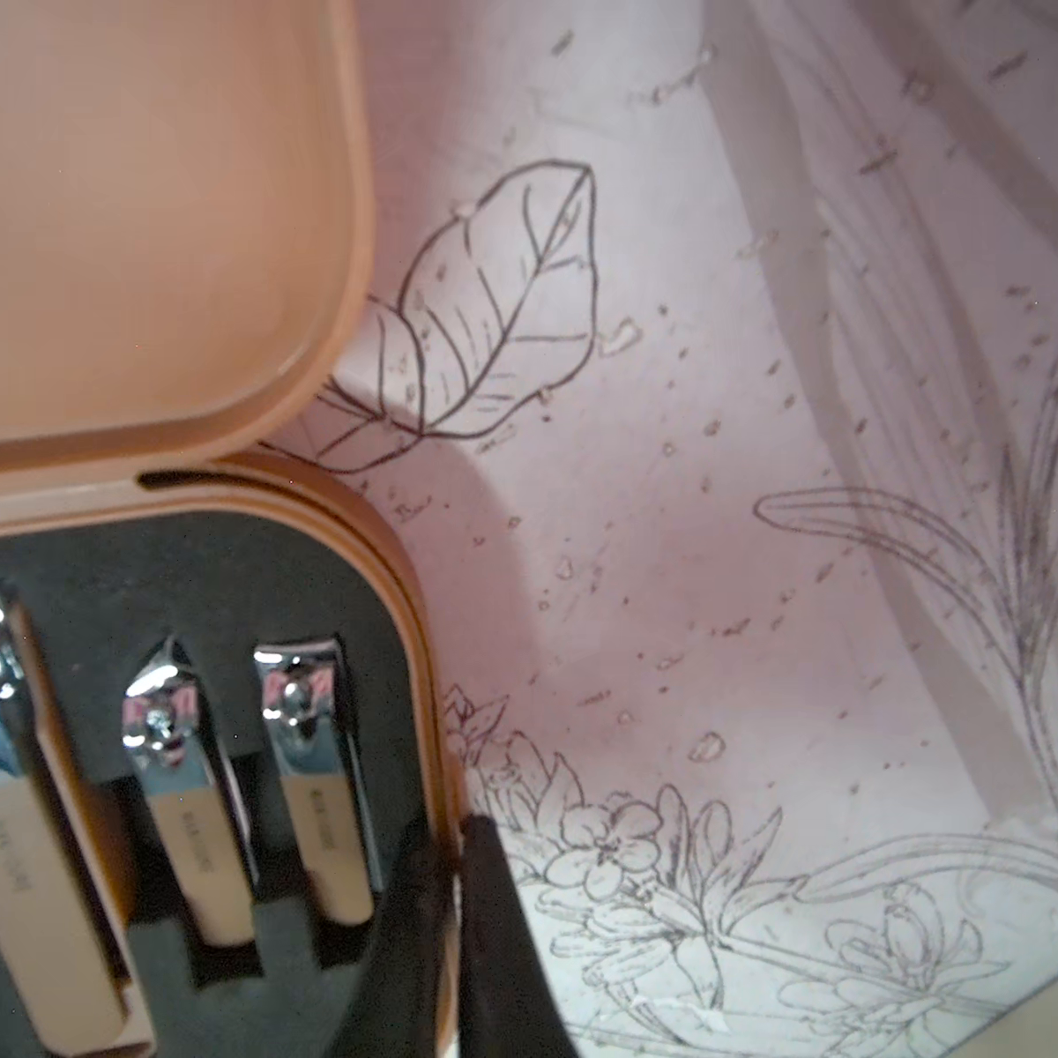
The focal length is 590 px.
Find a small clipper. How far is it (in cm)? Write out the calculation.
Position in the image: (309, 736)
Opposite edges: (283, 789), (360, 775)
Size in pixels = √((360 - 283)² + (789 - 775)²) = 78 px
Actual size ≈ 1.1 cm
Distance from the camera = focal length · actual size / size in pixels = 590 · 1.1 / 78 = 8.3 cm
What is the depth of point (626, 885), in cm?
11.6
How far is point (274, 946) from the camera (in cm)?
9.3
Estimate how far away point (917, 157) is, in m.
0.09
